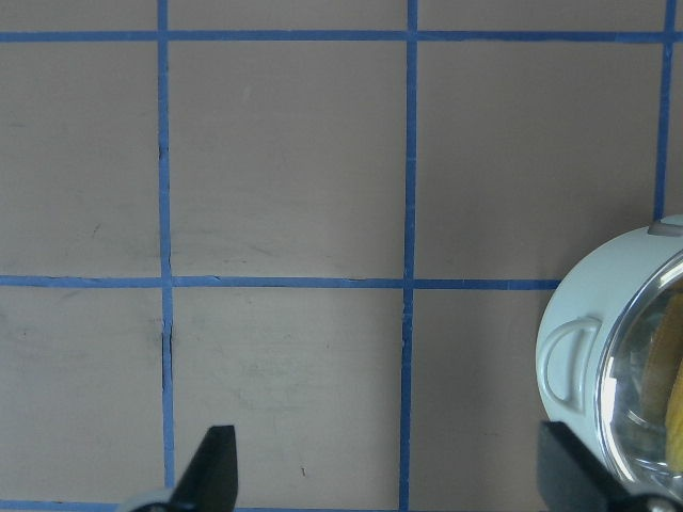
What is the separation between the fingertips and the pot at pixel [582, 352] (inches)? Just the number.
10.5
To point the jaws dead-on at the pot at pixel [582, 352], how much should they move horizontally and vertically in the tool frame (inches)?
6.5 right and 1.4 down
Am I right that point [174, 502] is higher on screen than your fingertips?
no
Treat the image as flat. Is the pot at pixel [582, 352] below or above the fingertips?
above
